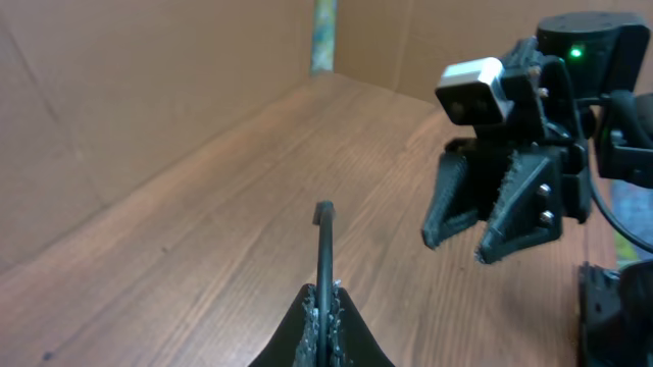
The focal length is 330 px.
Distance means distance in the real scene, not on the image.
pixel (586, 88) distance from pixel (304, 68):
0.813 metres
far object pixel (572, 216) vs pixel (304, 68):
Pixel (304, 68)
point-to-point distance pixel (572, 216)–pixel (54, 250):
0.663 metres
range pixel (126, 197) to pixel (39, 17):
0.298 metres
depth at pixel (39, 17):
0.412 metres
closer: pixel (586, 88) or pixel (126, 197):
Pixel (586, 88)
